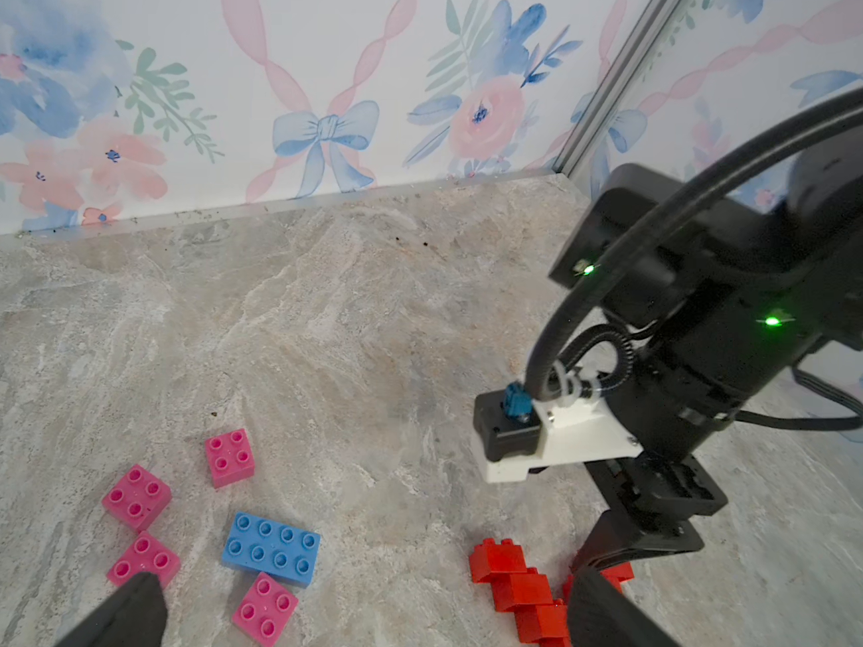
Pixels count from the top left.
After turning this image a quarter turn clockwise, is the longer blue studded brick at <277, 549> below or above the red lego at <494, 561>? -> Above.
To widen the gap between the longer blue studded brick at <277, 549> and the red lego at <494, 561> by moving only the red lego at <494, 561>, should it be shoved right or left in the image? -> Right.
